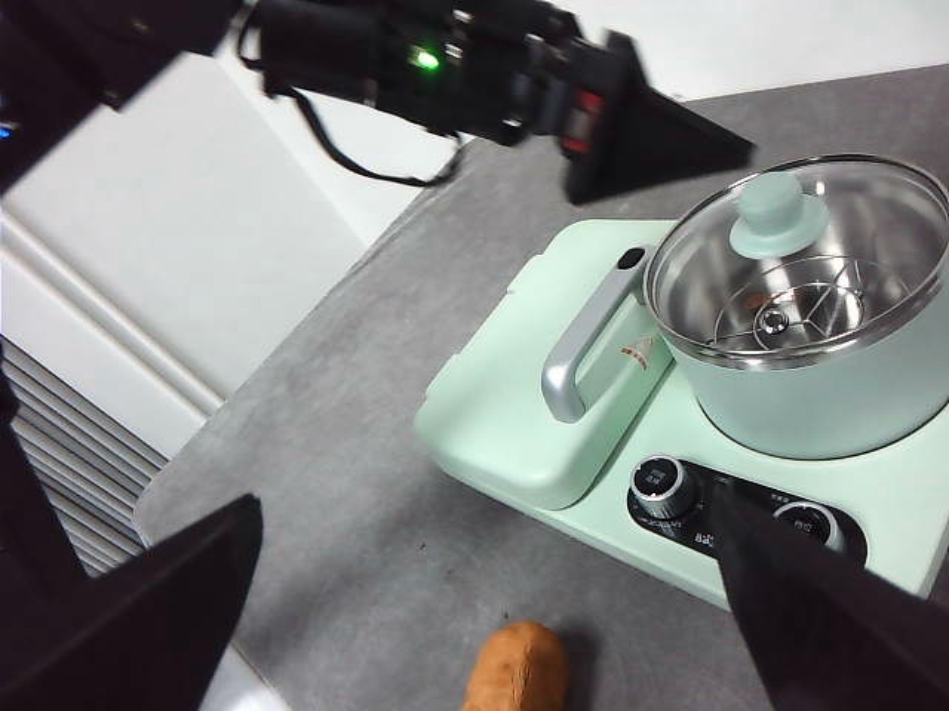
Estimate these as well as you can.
Guess how far the lid at pixel [816, 255] is from the lens. (in inches)
13.7 in
The steel handle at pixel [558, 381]: still ahead of the fingertips after they advance 20 in in the direction they face? Write 1 for yes and 0 for no.
0
What direction, left or right, puts the gripper in line with the lid at pixel [816, 255]?
Right
does the gripper's pointing line pass within 2 in of the steel handle
Write 1 for yes and 0 for no.
0
